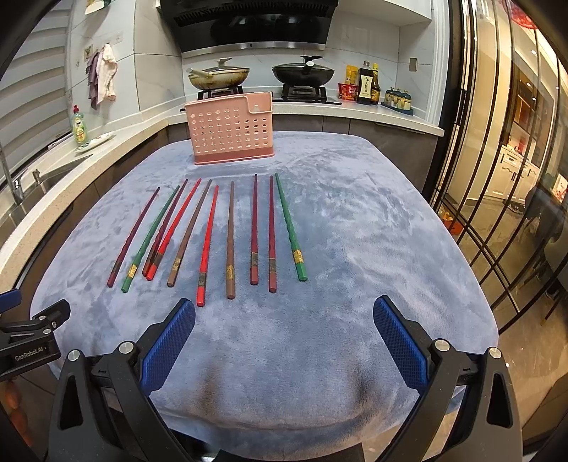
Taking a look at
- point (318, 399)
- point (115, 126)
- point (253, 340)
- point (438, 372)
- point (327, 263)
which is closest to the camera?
point (438, 372)

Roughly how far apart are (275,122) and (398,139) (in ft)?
1.903

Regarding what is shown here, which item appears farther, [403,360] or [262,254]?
[262,254]

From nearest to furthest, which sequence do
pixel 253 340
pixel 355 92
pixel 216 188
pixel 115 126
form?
pixel 253 340
pixel 216 188
pixel 115 126
pixel 355 92

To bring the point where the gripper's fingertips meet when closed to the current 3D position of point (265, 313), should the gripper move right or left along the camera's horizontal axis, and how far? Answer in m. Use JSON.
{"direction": "left", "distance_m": 0.019}

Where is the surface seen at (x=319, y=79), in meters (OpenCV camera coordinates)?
(0.167, -0.778, 0.864)

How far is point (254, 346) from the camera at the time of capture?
16.8 cm

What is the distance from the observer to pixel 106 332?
160mm

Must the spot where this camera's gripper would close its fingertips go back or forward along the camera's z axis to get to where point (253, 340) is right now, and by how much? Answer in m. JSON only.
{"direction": "forward", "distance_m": 0.043}

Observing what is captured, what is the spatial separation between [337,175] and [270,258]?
0.235 m

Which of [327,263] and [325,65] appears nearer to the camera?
[327,263]

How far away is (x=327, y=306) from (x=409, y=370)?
13.0 cm

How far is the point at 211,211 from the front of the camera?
0.306m

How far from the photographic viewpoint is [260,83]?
1.142m

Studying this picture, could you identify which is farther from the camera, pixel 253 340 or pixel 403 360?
pixel 253 340

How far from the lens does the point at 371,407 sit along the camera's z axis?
124 millimetres

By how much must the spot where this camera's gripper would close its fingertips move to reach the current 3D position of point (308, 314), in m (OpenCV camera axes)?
(0.020, 0.032, 0.061)

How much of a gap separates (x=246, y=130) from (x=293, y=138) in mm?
198

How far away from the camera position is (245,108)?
0.385 metres

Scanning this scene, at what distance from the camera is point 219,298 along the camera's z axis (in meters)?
0.203

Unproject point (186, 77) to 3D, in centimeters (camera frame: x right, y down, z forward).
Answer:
(-65.1, -106.4, 105.5)

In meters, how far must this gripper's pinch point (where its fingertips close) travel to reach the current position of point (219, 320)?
0.091

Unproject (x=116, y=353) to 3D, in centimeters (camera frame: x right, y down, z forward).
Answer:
(-6.4, 4.4, 5.7)

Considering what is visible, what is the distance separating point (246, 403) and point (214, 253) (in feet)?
0.555

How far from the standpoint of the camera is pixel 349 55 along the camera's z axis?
1.007 metres

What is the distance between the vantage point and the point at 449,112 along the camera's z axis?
0.752 m

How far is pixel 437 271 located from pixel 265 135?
412mm
